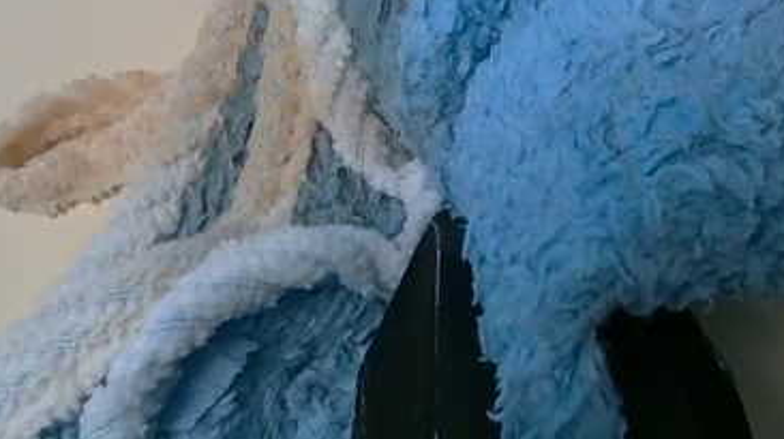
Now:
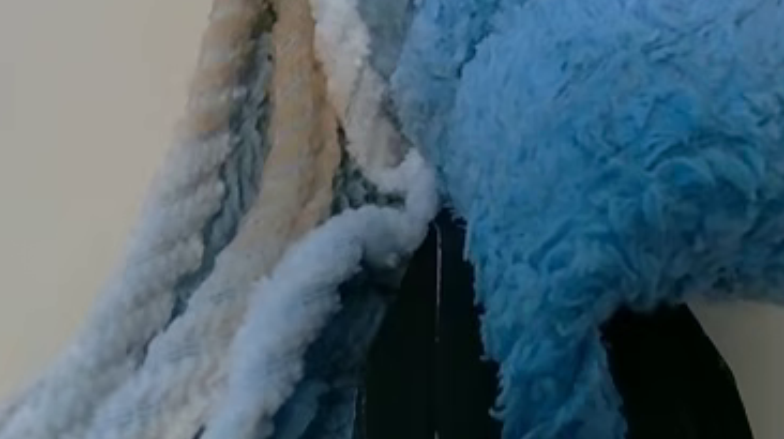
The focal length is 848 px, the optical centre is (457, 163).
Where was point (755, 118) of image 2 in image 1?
moved
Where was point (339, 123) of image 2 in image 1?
moved
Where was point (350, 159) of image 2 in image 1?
moved
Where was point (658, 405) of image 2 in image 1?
on the gripper
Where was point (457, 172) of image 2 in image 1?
moved
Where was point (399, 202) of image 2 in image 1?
moved
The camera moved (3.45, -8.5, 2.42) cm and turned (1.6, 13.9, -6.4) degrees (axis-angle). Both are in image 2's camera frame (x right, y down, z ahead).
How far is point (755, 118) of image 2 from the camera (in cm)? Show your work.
In image 1: it moved, so can't triangulate
Depth by eye ≈ 7.7 cm
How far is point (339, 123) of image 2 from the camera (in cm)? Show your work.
In image 1: it moved, so can't triangulate
Depth by eye ≈ 10.5 cm
